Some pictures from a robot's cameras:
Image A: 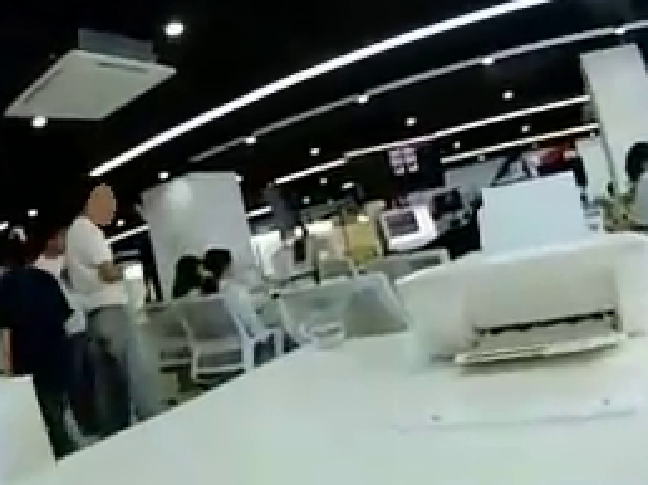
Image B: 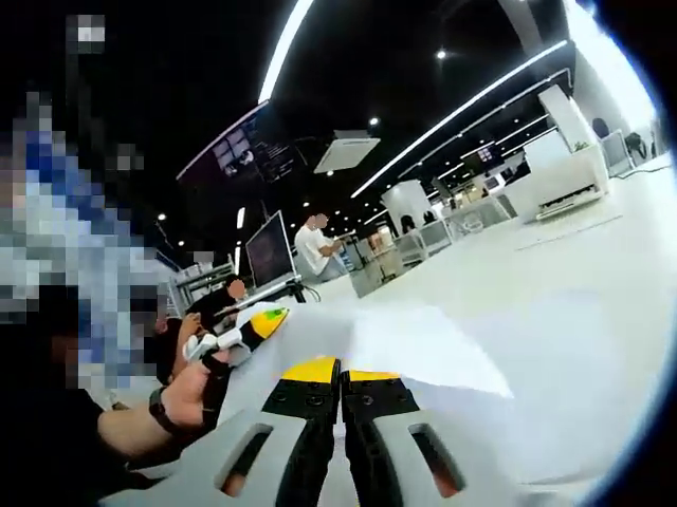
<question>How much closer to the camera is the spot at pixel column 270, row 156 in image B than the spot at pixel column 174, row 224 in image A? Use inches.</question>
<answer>180.0 inches</answer>
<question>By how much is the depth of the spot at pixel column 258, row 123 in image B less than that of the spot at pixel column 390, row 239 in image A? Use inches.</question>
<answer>105.1 inches</answer>
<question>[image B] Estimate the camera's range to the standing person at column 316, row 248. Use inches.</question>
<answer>about 93.6 inches</answer>
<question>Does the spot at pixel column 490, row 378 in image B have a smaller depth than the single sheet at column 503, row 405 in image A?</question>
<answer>yep</answer>
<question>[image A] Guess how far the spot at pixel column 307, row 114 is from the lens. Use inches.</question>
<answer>about 222.2 inches</answer>
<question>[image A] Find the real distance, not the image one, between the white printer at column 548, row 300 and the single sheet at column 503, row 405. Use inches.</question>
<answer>about 11.3 inches</answer>
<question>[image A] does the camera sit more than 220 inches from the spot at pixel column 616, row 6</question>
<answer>nope</answer>
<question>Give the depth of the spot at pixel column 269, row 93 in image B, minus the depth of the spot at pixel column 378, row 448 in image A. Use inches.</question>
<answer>40.8 inches</answer>
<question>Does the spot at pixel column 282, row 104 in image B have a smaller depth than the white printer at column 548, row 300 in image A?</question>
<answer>nope</answer>
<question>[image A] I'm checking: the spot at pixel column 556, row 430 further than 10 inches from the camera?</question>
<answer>yep</answer>
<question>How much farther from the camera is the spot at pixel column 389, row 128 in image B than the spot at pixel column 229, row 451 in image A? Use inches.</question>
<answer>109.8 inches</answer>
